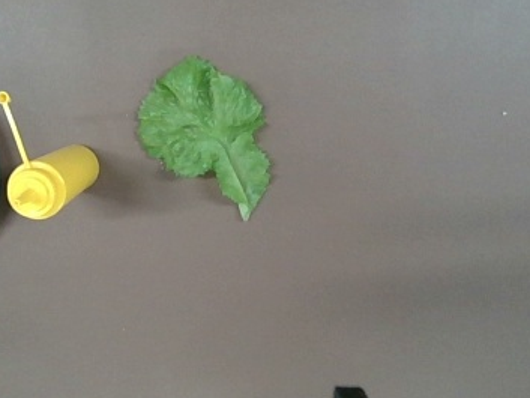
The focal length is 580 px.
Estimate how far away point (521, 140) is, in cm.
58.7
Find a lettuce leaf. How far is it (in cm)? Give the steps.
Location: (200, 114)
Edges: (152, 89), (269, 168)
Apparent size = sqrt((269 - 152)^2 + (168 - 89)^2) = 141 px
Real size: about 14.1 cm
Depth = focal length * real size / apparent size = 580 * 14.1 / 141 = 58.0 cm
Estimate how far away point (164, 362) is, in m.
0.637
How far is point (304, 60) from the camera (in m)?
0.579
